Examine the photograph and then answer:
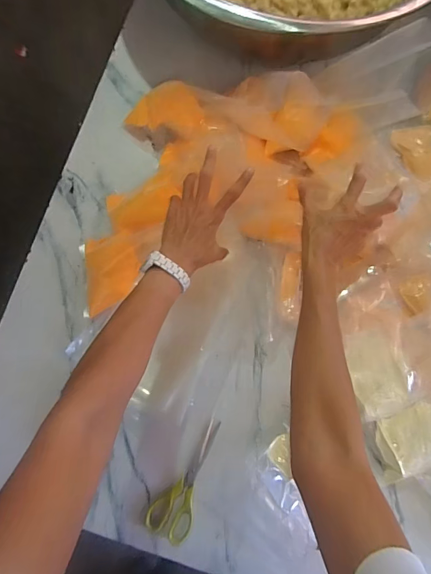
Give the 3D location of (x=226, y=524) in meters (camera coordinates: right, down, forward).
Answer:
(0.016, 0.358, 0.556)

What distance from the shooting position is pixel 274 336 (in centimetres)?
58.6

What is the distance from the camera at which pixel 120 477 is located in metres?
0.561

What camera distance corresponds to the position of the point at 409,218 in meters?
0.554

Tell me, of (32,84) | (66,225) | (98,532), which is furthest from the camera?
(32,84)

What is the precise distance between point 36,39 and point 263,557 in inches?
68.63

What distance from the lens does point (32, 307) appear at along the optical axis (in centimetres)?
61.3

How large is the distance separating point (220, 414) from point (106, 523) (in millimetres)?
230

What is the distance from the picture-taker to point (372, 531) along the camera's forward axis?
0.278 metres

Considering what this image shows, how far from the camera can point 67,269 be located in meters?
0.614

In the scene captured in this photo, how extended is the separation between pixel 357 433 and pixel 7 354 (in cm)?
52.9

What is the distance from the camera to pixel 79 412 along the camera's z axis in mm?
302

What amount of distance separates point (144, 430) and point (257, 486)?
0.617ft

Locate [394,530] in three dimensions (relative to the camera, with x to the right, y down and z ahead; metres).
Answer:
(0.136, 0.185, 0.277)

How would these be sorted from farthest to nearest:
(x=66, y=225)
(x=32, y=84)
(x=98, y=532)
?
(x=32, y=84) → (x=66, y=225) → (x=98, y=532)

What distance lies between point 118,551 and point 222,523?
17.2 centimetres

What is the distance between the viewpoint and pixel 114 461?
0.566 metres

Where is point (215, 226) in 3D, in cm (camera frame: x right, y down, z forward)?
(0.0, -7.9, 48.6)

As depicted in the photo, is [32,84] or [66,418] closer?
[66,418]

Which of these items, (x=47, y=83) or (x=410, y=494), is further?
(x=47, y=83)

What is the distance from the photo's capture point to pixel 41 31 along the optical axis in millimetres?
1407

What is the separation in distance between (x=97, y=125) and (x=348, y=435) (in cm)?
61.4

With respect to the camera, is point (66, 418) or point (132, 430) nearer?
point (66, 418)
